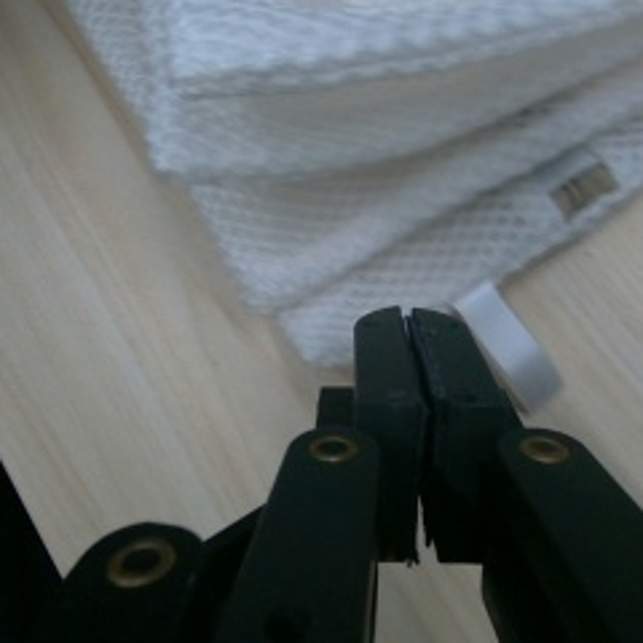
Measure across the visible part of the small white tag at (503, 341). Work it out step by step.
Physical size ≈ 3.1 cm
Edges: (466, 295), (549, 400)
Size in pixels = √((549 − 466)² + (400 − 295)²) = 134 px
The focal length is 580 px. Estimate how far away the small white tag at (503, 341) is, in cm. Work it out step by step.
Depth = focal length × physical size / size in pixels = 580 × 3.1 / 134 = 13.4 cm
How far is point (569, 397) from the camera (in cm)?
13.5
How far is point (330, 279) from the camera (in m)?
0.140
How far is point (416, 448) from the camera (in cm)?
6.1
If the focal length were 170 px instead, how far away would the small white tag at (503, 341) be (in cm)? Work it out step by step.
Depth = focal length × physical size / size in pixels = 170 × 3.1 / 134 = 3.9 cm
